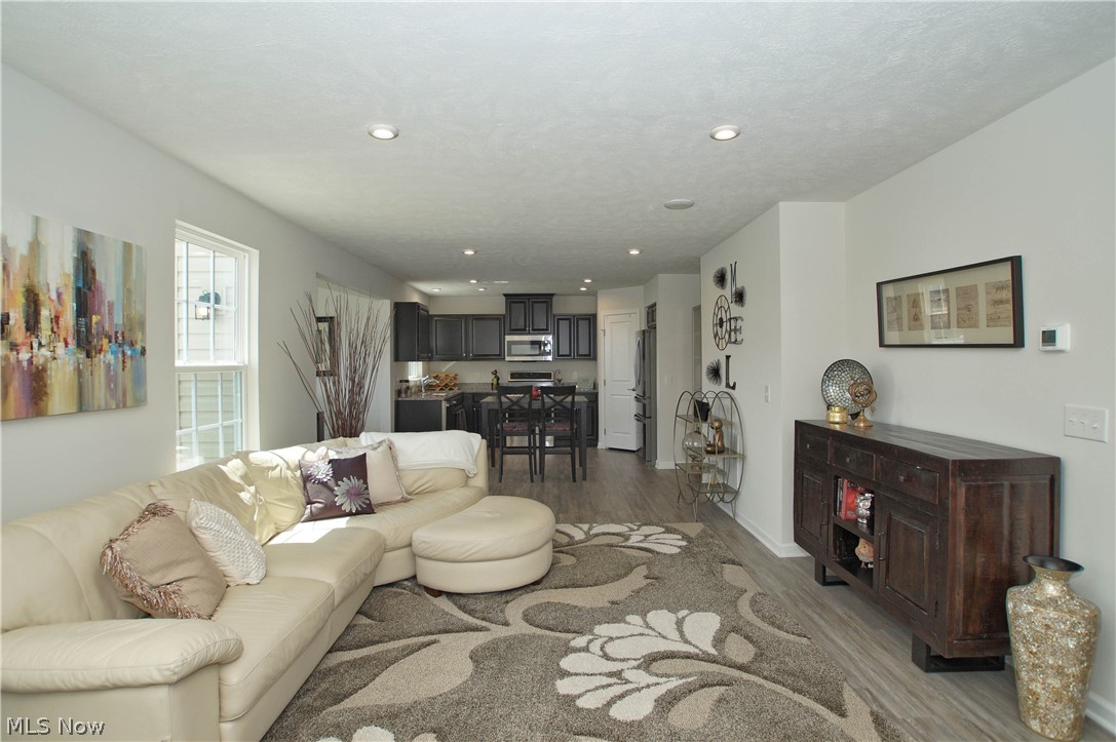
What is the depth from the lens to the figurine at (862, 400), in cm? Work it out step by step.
Edge pixels: (860, 379), (867, 428)
Actual span across the view ≈ 29.0 cm
Span in pixels = √((867 − 860)² + (428 − 379)²) = 49 px
Focal length ≈ 500 px
Depth = focal length × actual span ÷ span in pixels = 500 × 29.0 ÷ 49 = 295.9 cm
